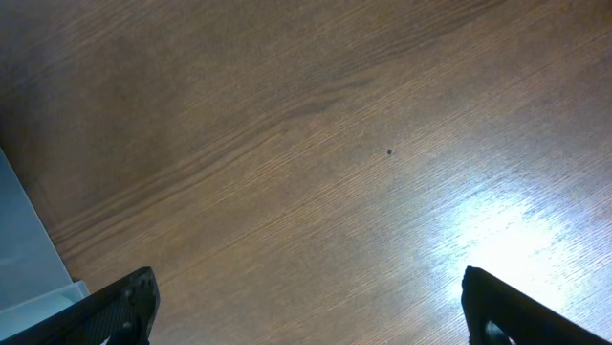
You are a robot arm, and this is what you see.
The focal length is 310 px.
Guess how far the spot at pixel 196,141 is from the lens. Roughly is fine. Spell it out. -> Thirty-one centimetres
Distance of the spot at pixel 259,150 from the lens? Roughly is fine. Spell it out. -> Thirty-one centimetres
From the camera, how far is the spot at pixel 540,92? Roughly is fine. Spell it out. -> Thirty-one centimetres
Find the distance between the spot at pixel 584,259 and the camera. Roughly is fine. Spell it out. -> Thirty-two centimetres
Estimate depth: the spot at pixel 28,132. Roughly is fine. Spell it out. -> Thirty-one centimetres
